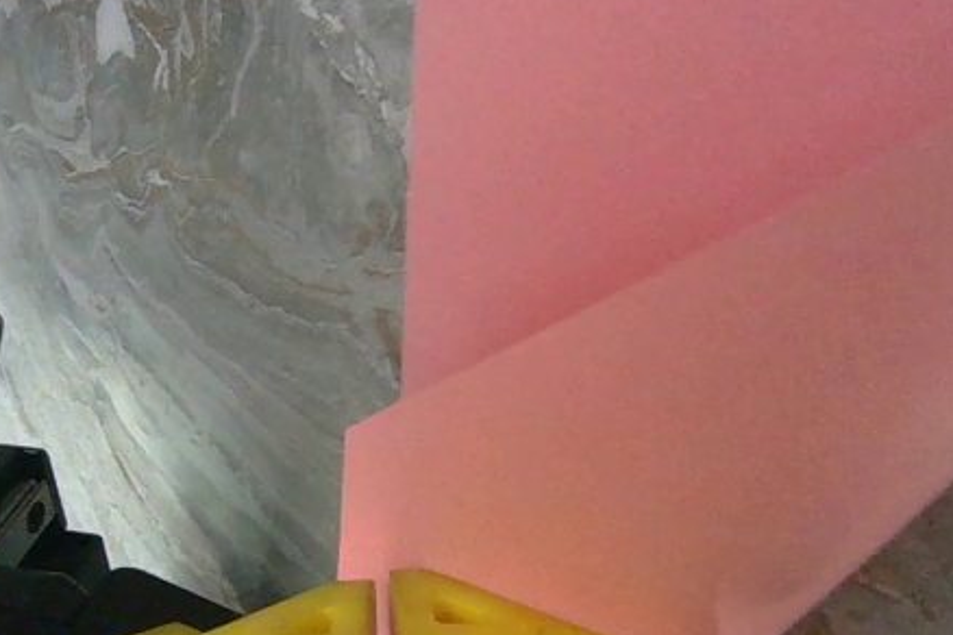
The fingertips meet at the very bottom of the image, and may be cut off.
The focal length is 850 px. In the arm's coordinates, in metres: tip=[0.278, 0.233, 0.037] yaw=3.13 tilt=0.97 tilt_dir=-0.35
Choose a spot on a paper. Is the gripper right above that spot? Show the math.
Paper: at (721, 205)
Where the gripper would land: (463, 583)
Error right in the picture ~ 0.026 m
Error up in the picture ~ 0.045 m
Picture right, in the arm's axes = (cos(yaw), sin(yaw)) = (cos(3.13), sin(3.13)) = (-1.000, 0.012)
Picture up, in the arm's axes = (-sin(yaw), cos(yaw)) = (-0.012, -1.000)
Move = error right * picture right + error up * picture up = 0.026 * (-1.000, 0.012) + 0.045 * (-0.012, -1.000) = (-0.027, -0.045) m
New position = tip + move = (0.278, 0.233) + (-0.027, -0.045) = (0.251, 0.188) m
Length of the move = sqrt((-0.027)**2 + (-0.045)**2) = 0.052 m
Lined up (within 0.02 m)? 0.052 >= 0.02, so no
